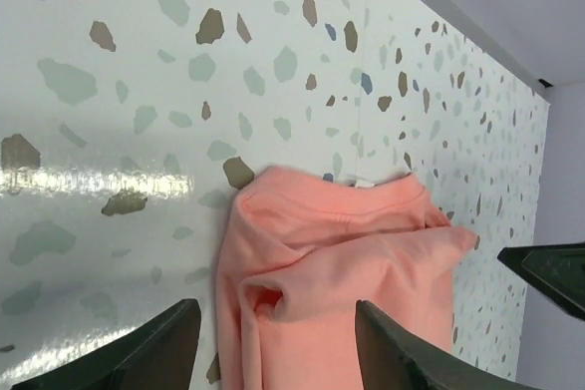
In this image, is the pink cloth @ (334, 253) less than 10 centimetres from the tips of the fingers? yes
